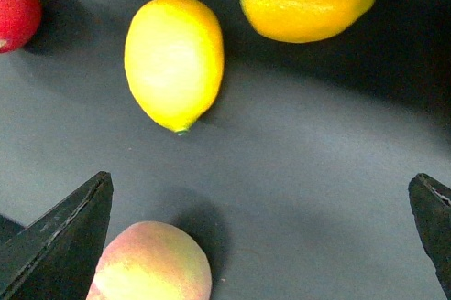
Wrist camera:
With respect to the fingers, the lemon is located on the left.
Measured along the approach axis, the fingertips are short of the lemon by 13 centimetres.
